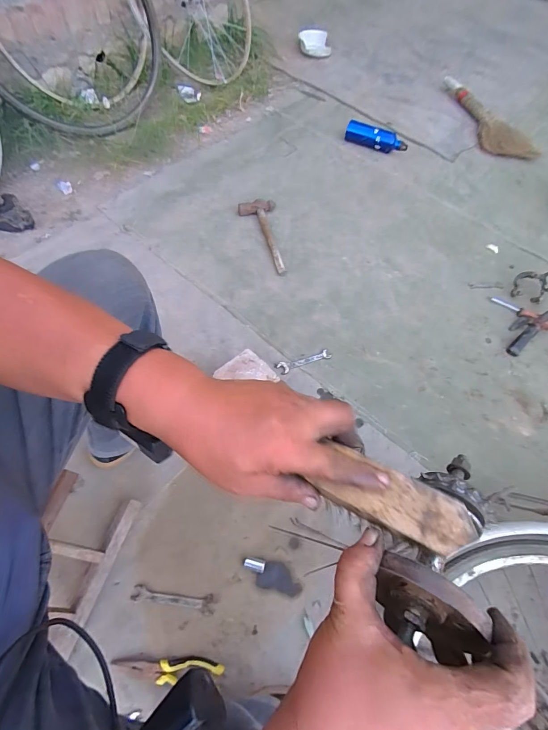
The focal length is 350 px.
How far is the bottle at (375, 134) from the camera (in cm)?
135.1
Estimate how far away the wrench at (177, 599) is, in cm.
66.7
